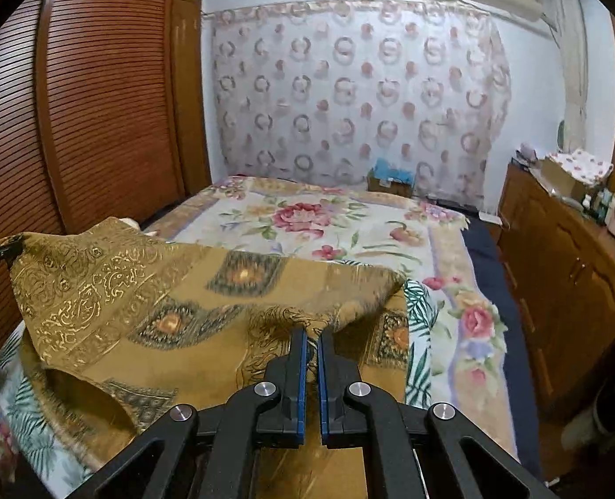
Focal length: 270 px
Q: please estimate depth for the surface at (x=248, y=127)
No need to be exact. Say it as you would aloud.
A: One hundred ninety-six centimetres.
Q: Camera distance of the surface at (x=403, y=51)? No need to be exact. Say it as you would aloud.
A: One hundred thirty-eight centimetres.
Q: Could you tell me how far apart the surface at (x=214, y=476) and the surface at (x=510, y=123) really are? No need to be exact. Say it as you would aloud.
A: Two hundred nineteen centimetres.
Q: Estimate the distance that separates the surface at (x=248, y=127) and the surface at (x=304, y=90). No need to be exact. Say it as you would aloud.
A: Fifty-two centimetres.
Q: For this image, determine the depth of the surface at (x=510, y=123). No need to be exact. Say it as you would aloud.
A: One hundred thirty-eight centimetres.
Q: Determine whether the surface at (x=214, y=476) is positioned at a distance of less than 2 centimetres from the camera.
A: Nope.
